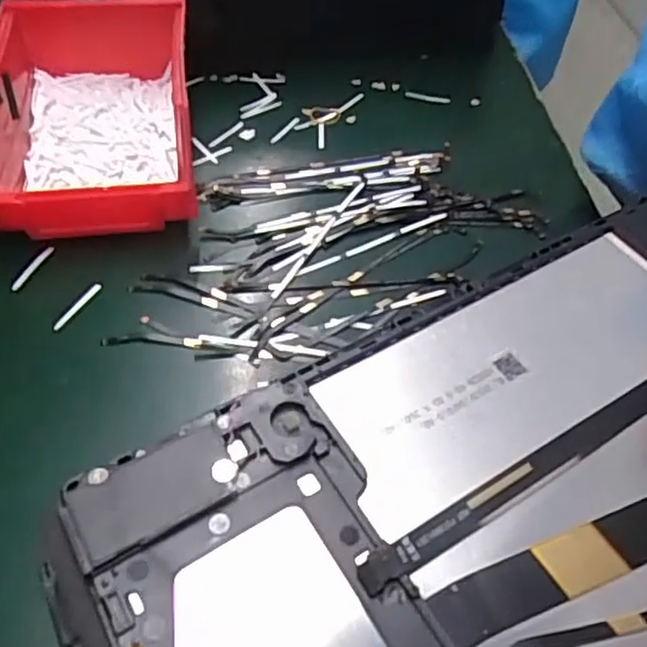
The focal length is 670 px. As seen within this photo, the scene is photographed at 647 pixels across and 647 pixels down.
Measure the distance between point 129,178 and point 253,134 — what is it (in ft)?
0.31

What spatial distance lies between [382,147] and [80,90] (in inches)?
7.62

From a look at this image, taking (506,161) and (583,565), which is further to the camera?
(506,161)

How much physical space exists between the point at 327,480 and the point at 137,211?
22.8 cm

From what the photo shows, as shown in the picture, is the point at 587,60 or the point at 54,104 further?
the point at 587,60

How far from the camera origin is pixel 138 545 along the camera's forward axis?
16.0cm

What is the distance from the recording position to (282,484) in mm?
173

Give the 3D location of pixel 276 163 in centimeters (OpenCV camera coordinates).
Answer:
(-3.0, -10.2, 42.1)

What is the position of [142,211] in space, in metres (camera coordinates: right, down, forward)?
(-0.094, -0.059, 0.355)

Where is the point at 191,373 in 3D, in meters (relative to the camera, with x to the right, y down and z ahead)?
(-0.062, 0.023, 0.327)

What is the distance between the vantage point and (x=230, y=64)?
1.544ft

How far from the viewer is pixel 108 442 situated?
31.2 centimetres

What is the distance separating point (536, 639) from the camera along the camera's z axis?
0.504 feet

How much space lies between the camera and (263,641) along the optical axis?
153 mm

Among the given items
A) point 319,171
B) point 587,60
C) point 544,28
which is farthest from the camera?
point 587,60

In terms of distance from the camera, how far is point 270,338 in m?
0.33

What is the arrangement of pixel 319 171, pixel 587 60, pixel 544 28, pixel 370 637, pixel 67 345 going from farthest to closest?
pixel 587 60 > pixel 544 28 > pixel 319 171 > pixel 67 345 > pixel 370 637

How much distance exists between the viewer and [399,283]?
36.0 centimetres

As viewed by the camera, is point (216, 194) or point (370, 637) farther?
point (216, 194)

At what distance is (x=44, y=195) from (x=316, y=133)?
0.593ft

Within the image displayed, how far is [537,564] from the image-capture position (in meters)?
0.17

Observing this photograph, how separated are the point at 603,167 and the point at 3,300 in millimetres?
322

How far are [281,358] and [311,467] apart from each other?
0.506 feet
